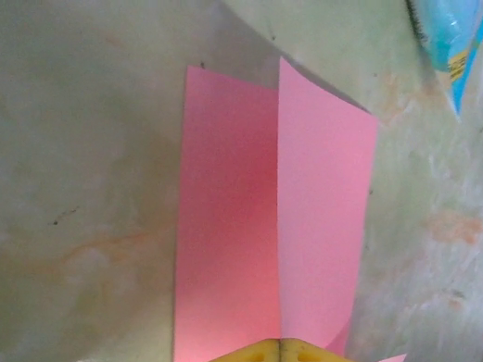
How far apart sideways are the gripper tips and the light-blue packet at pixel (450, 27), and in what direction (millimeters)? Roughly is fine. The arm's lateral step to align the jaws with the light-blue packet at pixel (450, 27) is 76 mm to the right.
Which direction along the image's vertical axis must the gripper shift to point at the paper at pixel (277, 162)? In this camera frame, the fingers aim at the paper at pixel (277, 162) once they move up.
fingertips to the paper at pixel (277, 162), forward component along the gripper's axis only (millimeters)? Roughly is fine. The fingertips would draw level with the paper at pixel (277, 162) after a forward move of 52 mm.
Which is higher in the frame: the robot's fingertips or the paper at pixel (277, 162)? In the frame, the paper at pixel (277, 162) appears higher than the robot's fingertips.
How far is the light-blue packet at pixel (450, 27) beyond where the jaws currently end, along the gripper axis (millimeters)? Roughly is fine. Measured along the approach axis, the fingertips are short of the light-blue packet at pixel (450, 27) by 121 mm.
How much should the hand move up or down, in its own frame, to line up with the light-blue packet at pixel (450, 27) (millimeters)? The up/down offset of the light-blue packet at pixel (450, 27) from the tool axis, in the end effector's frame, is 70 mm up.
